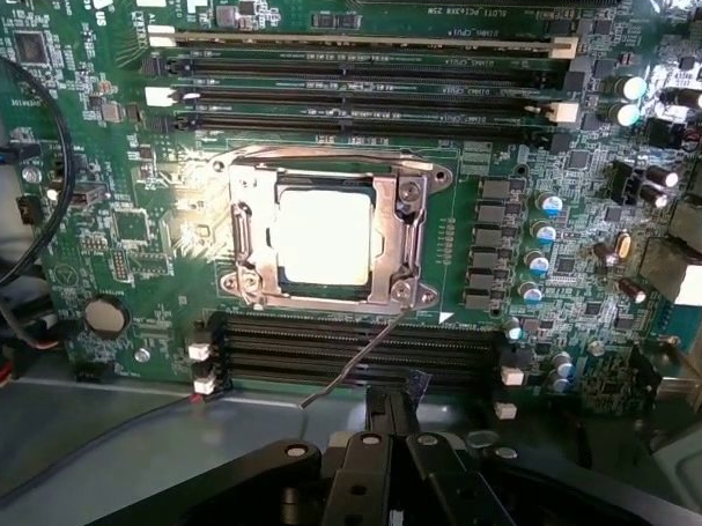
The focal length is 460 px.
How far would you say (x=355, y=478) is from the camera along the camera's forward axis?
8.7 cm

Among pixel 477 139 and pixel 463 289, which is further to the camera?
pixel 463 289

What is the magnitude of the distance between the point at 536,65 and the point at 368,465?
151mm

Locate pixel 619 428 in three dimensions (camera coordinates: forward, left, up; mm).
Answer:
(224, -135, -83)

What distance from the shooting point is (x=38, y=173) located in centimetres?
20.4

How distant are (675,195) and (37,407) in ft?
1.020

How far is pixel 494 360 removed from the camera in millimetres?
208

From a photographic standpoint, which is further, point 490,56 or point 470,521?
point 490,56

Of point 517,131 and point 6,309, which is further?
point 6,309

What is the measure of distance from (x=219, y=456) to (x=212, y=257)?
3.59 inches

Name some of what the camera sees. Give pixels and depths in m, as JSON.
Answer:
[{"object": "cpu", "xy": [323, 235], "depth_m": 0.195}, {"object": "green board", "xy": [64, 278], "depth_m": 0.228}]

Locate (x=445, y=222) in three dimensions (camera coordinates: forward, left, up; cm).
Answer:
(19.6, -4.1, 1.7)

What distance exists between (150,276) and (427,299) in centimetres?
13.4

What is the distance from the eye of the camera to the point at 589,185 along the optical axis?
184mm

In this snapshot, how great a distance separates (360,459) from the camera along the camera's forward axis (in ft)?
0.316

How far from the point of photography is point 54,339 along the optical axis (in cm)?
22.1

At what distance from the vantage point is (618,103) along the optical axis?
0.555ft

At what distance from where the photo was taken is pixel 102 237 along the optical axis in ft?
0.708
